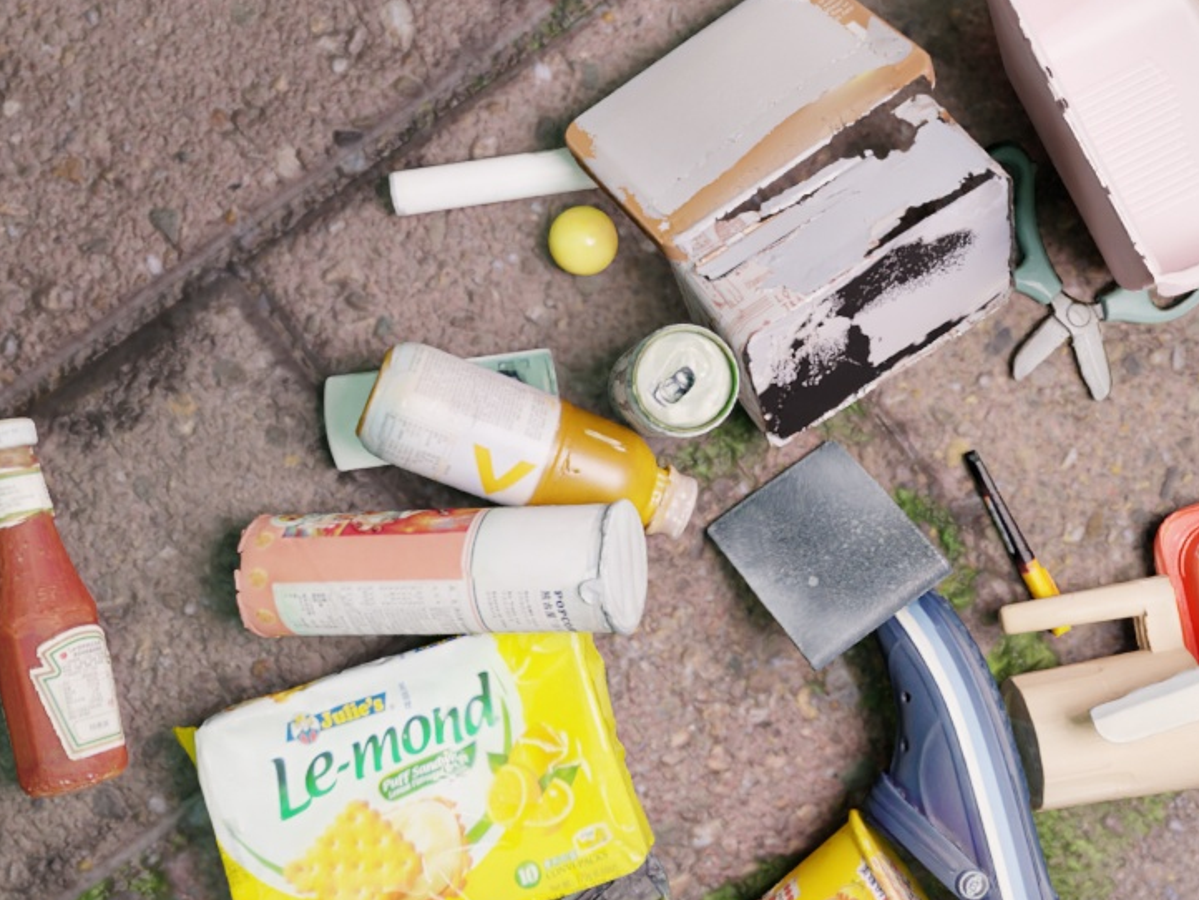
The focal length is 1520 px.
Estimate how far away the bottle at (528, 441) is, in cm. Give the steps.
Edge pixels: (372, 389), (692, 514)
True size parallel to the image plane ≈ 19.1 cm
Apparent size = √((692 − 372)² + (514 − 389)²) = 344 px
Distance from the camera = focal length × true size ÷ apparent size = 1520 × 19.1 ÷ 344 = 84.4 cm
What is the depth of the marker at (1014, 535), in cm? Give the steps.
Edge pixels: (969, 450), (1047, 598)
True size parallel to the image plane ≈ 10.1 cm
Apparent size = √((1047 − 969)² + (598 − 450)²) = 167 px
Distance from the camera = focal length × true size ÷ apparent size = 1520 × 10.1 ÷ 167 = 91.9 cm
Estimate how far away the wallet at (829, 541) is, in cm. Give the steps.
Edge pixels: (773, 478), (887, 620)
True size parallel to the image plane ≈ 10.5 cm
Apparent size = √((887 − 773)² + (620 − 478)²) = 182 px
Distance from the camera = focal length × true size ÷ apparent size = 1520 × 10.5 ÷ 182 = 87.7 cm
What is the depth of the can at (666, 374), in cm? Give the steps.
Edge pixels: (608, 383), (739, 382)
True size parallel to the image plane ≈ 7.2 cm
Apparent size = √((739 − 608)² + (383 − 382)²) = 131 px
Distance from the camera = focal length × true size ÷ apparent size = 1520 × 7.2 ÷ 131 = 83.5 cm
